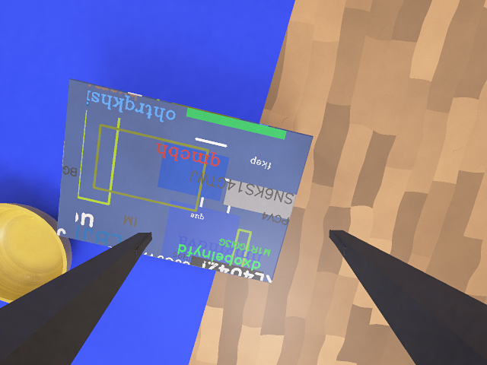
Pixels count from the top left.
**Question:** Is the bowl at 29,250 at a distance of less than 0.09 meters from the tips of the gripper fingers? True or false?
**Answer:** false

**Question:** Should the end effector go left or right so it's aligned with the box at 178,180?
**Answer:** left

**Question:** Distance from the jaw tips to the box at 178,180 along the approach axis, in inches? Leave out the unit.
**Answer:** 1.3

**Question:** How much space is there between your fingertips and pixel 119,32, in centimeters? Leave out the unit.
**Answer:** 17.8

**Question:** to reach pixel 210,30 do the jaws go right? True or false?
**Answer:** false

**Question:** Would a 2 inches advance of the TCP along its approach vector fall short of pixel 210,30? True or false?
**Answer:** true

